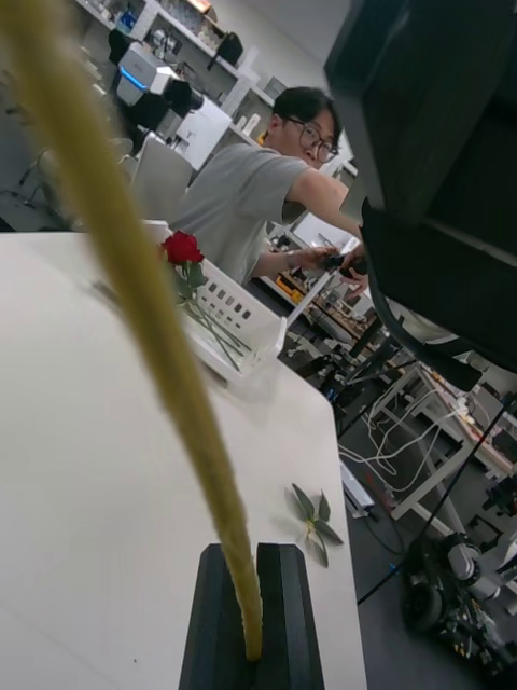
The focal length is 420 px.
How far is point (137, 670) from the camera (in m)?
0.30
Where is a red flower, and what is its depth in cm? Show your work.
Pixel: (178, 248)
Opposite edges: (167, 257), (196, 242)
Size in pixels = √((196 - 167)² + (257 - 242)²) = 33 px
Actual size ≈ 6.6 cm
Distance = focal length · actual size / size in pixels = 420 · 6.6 / 33 = 84.0 cm
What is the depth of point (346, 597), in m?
0.52
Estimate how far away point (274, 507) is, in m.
0.57
